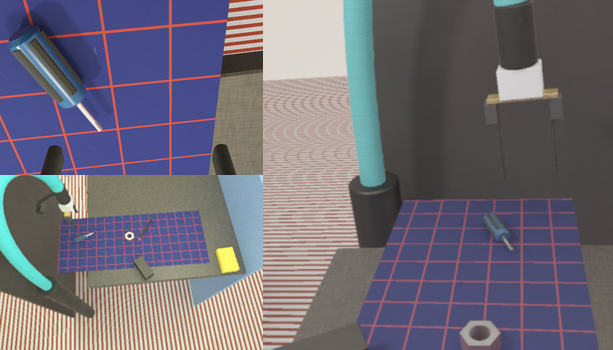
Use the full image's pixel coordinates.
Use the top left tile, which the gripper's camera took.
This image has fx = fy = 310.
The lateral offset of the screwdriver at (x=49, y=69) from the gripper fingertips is 54 millimetres left.
